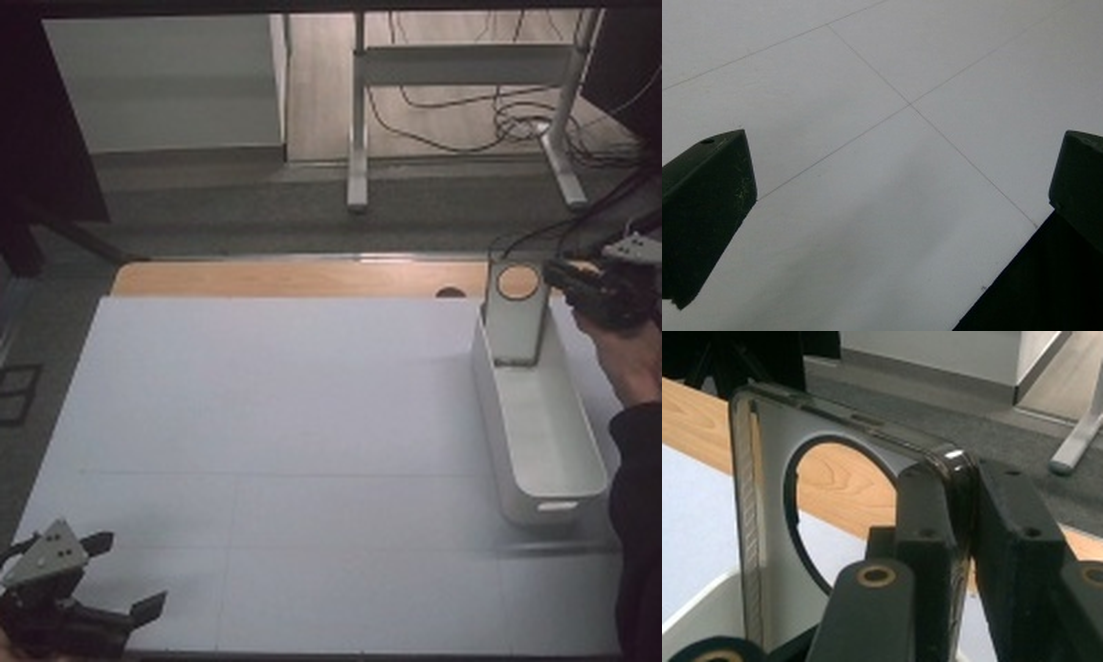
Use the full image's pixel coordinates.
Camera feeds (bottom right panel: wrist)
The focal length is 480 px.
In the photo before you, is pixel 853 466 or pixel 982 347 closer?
pixel 853 466

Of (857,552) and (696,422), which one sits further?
(696,422)

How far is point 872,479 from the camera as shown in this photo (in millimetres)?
397

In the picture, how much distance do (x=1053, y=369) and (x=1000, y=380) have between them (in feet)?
1.251

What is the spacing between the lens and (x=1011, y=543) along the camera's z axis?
0.075 metres

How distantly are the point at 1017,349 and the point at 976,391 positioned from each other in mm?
226

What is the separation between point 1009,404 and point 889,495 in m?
1.413

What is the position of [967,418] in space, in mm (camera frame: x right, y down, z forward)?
(294, -270, 1627)

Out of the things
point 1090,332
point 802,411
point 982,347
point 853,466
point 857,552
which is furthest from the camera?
point 1090,332

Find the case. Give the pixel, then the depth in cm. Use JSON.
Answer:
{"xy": [769, 513], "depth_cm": 17.1}

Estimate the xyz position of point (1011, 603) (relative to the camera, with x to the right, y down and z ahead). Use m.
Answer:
(0.021, 0.017, 0.077)

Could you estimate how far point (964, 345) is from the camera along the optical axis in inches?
64.67

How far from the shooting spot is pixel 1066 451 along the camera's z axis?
4.579 ft

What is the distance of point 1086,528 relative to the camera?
1.216m

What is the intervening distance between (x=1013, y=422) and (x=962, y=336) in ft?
1.142

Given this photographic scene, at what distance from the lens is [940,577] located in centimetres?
7.6

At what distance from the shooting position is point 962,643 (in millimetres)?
267

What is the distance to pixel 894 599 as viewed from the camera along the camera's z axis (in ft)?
0.215
